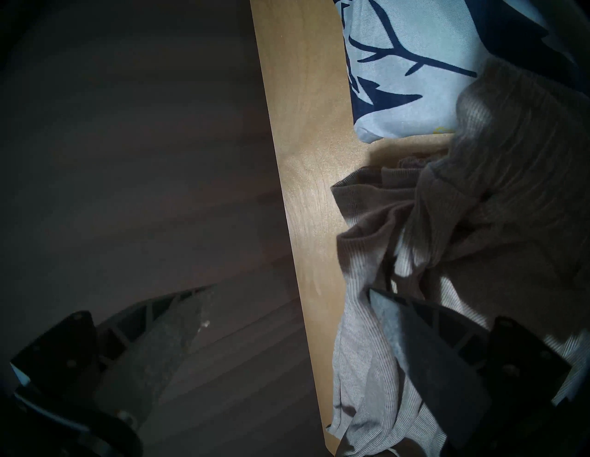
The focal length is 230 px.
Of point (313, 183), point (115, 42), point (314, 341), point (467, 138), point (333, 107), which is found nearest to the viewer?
point (467, 138)

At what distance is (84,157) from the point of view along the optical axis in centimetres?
49.0

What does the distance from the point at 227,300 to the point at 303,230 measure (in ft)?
2.073

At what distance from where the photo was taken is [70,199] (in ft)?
1.588

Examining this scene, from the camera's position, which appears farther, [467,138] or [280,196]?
[280,196]

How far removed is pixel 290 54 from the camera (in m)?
0.202

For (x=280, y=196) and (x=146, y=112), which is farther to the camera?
(x=280, y=196)

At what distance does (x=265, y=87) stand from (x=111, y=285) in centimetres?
67.5

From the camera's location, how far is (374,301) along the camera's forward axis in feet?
0.334

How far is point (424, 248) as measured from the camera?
0.301 ft

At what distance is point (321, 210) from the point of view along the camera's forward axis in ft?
0.773

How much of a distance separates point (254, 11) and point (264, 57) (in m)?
0.060

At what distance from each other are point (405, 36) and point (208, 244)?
73.1cm

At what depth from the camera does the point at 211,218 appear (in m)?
0.720

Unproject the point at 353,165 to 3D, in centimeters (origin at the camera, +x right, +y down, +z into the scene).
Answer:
(5.2, -5.2, 18.7)

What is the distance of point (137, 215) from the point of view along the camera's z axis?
1.947ft

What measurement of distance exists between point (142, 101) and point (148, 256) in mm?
439

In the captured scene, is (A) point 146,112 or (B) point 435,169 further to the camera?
(A) point 146,112

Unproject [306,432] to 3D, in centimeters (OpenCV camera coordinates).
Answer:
(8.6, 121.0, 114.3)

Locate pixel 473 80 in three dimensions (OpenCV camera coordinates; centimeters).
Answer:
(7.9, -6.3, 7.8)

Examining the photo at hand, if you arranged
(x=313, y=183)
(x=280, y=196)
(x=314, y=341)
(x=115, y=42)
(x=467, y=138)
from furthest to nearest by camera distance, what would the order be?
(x=280, y=196), (x=115, y=42), (x=314, y=341), (x=313, y=183), (x=467, y=138)

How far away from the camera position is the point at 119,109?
51.8 cm

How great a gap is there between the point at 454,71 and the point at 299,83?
156mm
